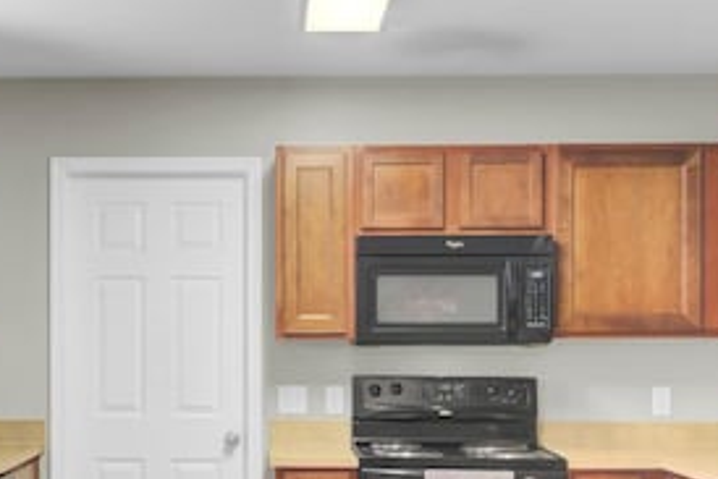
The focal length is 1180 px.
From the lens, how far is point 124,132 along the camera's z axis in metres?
4.94

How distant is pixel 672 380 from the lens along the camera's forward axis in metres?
4.98

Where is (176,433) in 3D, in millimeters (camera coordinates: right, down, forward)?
(-767, 815, 4902)

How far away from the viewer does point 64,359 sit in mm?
4857

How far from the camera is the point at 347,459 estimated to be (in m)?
4.42

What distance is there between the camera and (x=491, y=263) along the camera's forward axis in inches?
183

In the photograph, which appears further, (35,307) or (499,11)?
(35,307)

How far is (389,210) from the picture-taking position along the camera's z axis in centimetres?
466

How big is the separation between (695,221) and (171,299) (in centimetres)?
212

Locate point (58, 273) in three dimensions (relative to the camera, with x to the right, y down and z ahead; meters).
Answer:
(-1.25, 0.14, 4.87)

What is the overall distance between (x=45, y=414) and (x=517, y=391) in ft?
6.42

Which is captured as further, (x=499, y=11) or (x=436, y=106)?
(x=436, y=106)

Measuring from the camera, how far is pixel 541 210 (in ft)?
15.4

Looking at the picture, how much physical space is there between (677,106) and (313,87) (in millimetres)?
1496

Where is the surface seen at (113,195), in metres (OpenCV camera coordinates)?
(-1.03, -0.19, 4.96)

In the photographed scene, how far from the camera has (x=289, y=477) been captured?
4303 mm

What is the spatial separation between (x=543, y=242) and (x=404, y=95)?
0.88 meters

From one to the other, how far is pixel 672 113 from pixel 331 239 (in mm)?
1527

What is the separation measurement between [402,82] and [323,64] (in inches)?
15.8

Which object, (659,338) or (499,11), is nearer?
(499,11)

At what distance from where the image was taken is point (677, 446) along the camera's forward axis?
492cm
